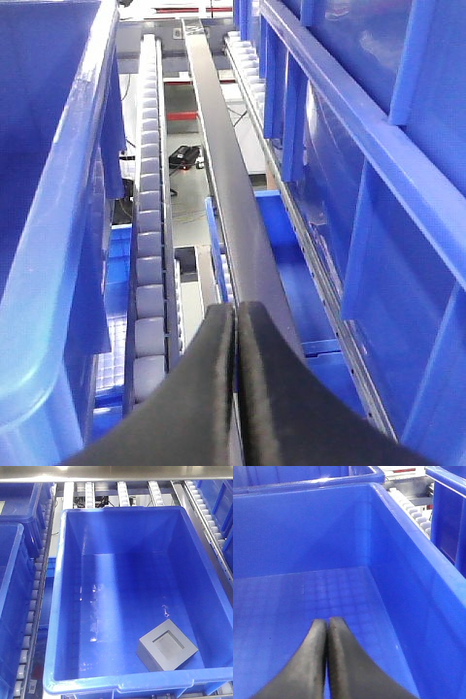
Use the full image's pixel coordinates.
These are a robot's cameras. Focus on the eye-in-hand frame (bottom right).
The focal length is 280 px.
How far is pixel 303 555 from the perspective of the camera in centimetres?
50.9

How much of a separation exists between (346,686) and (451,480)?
42.7 centimetres

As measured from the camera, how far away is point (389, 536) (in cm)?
36.6

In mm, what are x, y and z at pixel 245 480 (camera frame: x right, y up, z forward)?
(-315, 307, 804)

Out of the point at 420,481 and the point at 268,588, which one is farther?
the point at 420,481

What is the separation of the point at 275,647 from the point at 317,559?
19.7cm

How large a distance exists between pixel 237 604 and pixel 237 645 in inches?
3.79

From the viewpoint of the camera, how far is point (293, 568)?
521mm

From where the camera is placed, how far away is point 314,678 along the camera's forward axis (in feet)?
0.24

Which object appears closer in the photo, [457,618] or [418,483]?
[457,618]

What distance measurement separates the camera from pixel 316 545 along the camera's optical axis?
0.50 metres

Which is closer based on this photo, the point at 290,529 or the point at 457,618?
the point at 457,618

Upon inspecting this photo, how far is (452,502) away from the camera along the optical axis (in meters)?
0.45

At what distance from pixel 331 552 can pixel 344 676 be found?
446 millimetres

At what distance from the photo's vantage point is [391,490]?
101.1cm

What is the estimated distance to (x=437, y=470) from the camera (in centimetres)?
47.7

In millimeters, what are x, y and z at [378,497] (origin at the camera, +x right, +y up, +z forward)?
(43, 128, 417)
